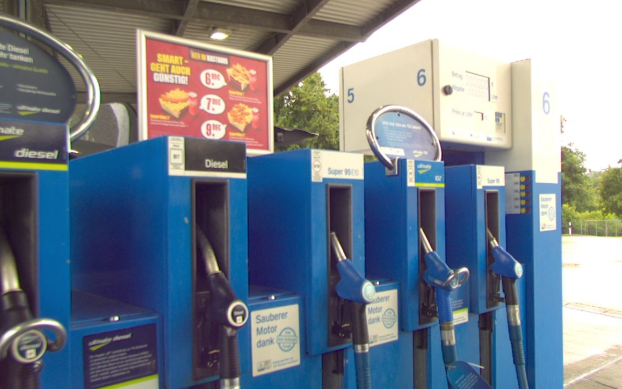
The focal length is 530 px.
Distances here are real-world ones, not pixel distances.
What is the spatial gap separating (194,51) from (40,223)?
55 cm

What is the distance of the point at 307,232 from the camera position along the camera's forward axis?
7.02 ft

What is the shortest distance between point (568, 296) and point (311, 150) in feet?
30.9

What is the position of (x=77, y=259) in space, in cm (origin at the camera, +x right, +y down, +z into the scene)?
(-100, 27, 229)

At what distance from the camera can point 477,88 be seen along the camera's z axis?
202 centimetres

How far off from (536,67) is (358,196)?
42.9 inches

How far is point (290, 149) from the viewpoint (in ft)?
5.55

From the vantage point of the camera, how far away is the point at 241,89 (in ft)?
5.45

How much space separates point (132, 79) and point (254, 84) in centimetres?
56

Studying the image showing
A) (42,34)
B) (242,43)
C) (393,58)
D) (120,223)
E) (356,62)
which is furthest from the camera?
(120,223)

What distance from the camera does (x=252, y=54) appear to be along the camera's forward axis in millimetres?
1519

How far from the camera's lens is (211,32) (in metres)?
1.34

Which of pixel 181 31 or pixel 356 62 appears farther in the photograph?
pixel 356 62

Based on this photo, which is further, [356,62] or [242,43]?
[356,62]

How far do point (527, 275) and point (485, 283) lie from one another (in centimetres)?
212

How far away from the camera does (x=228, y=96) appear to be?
59.4 inches

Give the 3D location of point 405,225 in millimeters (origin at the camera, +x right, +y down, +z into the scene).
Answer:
(391, 123, 2200)

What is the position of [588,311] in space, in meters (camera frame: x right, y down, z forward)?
(4.30, 1.74, 8.18)

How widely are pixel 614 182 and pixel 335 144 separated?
61.3m

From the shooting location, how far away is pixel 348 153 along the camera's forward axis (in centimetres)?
184

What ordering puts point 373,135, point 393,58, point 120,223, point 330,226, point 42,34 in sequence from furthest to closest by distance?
point 120,223
point 393,58
point 330,226
point 373,135
point 42,34

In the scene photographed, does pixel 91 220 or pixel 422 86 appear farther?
pixel 91 220

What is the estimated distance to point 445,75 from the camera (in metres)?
2.00
